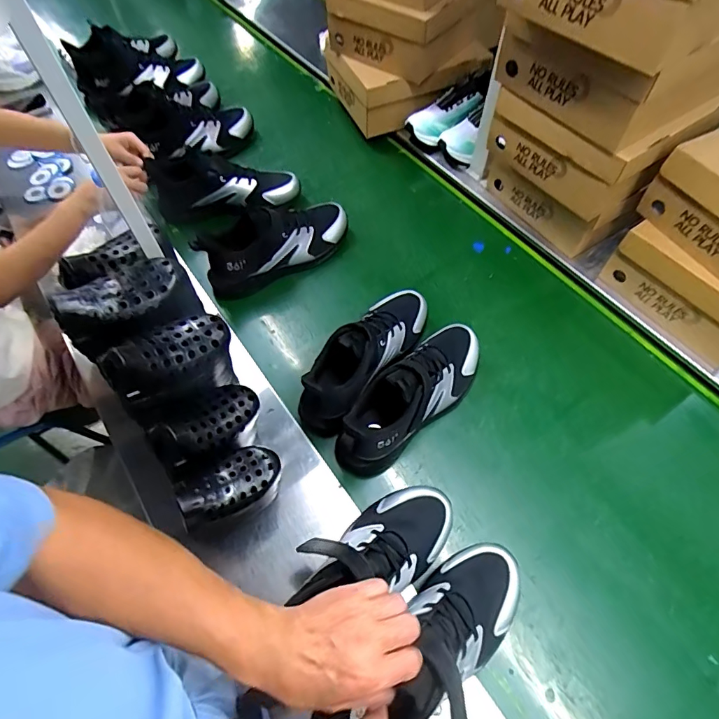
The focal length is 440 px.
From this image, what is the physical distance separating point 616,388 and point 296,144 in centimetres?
87.3

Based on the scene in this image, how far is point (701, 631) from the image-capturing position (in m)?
0.55

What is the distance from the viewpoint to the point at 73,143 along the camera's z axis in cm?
85.1

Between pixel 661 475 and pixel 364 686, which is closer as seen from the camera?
pixel 364 686

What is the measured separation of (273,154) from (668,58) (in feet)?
2.58

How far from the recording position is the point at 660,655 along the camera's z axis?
21.08 inches

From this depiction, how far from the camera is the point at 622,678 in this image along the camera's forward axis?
20.83 inches

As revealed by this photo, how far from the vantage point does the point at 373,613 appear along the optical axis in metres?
0.39

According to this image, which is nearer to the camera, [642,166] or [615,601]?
[615,601]

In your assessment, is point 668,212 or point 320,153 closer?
point 668,212

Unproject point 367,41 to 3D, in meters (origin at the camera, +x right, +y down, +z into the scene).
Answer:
(0.016, -0.642, 0.898)

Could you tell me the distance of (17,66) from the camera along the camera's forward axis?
1.06m

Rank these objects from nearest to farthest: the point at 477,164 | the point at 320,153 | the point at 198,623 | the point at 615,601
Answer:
the point at 198,623 → the point at 615,601 → the point at 477,164 → the point at 320,153

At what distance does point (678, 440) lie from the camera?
26.40 inches

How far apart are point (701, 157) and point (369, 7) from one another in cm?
64.6

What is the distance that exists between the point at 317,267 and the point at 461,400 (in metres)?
0.37

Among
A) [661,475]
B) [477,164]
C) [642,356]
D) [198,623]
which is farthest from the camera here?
[477,164]

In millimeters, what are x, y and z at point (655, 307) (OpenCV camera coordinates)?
(489, -86, 736)

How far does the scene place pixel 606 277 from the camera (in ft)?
2.56

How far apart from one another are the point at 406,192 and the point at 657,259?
0.50 metres

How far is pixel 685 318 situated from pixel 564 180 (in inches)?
11.47

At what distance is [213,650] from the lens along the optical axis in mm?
336

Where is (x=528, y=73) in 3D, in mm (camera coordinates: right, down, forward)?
(246, -415, 647)
